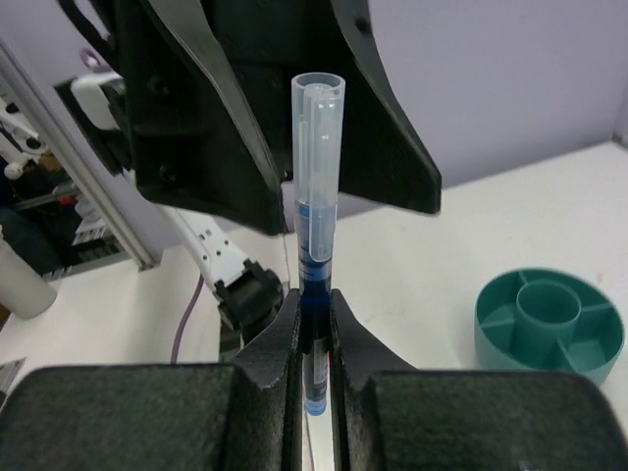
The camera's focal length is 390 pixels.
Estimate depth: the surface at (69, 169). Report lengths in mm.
Around 664 millimeters.
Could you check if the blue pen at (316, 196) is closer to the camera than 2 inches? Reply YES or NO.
NO
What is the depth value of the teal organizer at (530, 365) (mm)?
Approximately 34 millimeters.
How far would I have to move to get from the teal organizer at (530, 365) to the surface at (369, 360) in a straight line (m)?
Just about 0.047 meters.
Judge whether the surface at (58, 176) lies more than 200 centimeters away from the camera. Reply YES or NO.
NO
